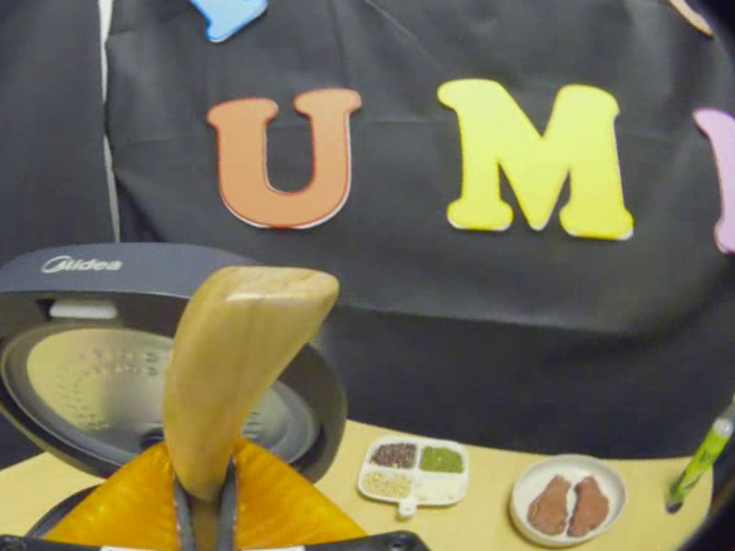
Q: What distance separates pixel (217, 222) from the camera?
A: It's roughly 0.714m from the lens.
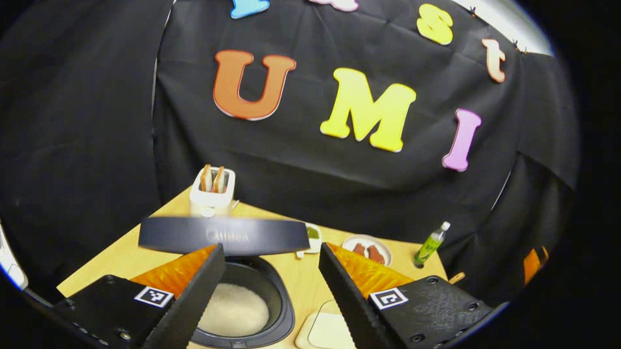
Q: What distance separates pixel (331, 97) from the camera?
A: It's roughly 0.662m from the lens.
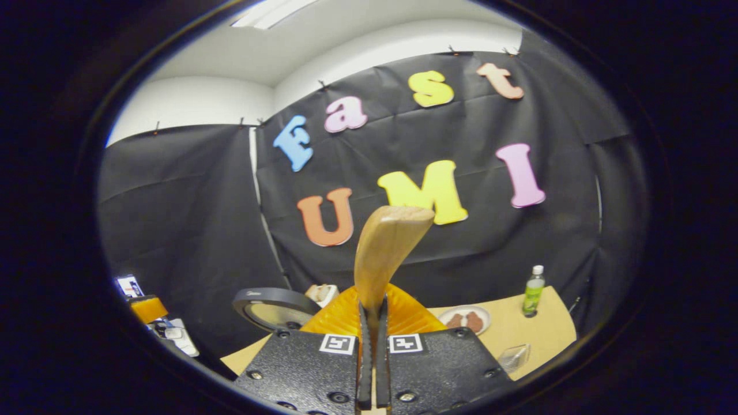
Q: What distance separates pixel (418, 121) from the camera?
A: It's roughly 0.719m from the lens.
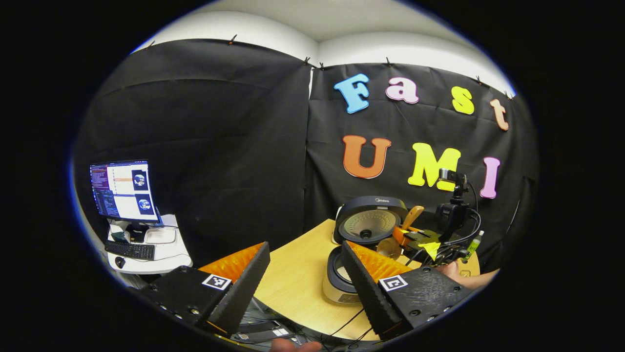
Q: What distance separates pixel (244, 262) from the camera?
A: It's roughly 0.096m from the lens.
